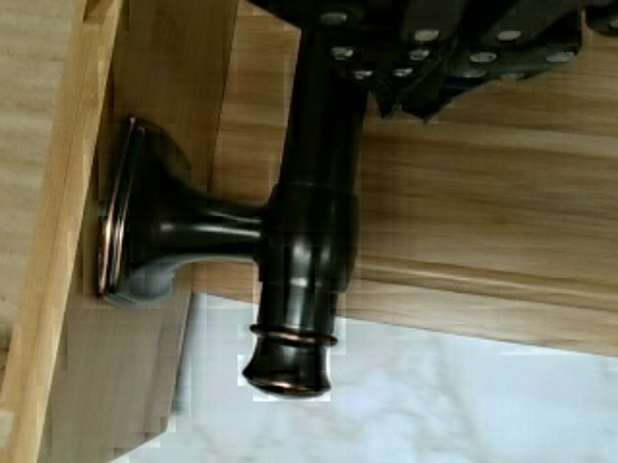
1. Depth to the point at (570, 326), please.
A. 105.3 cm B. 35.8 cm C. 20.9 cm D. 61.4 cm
C. 20.9 cm
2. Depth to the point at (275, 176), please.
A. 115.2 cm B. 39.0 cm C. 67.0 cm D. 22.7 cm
D. 22.7 cm
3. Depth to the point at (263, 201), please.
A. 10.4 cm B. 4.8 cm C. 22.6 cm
C. 22.6 cm
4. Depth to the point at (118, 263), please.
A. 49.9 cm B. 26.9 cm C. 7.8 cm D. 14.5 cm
D. 14.5 cm
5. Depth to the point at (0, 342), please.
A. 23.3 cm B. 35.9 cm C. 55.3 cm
A. 23.3 cm
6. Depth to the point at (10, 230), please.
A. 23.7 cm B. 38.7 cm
A. 23.7 cm
